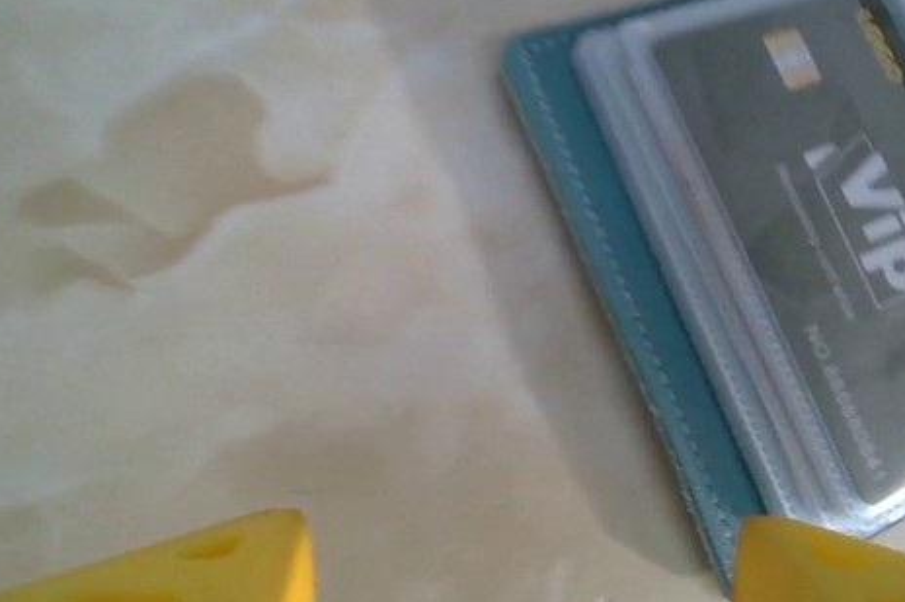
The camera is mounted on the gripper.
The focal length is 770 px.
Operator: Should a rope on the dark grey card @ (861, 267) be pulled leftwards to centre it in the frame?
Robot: yes
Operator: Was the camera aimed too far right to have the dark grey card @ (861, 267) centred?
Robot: no
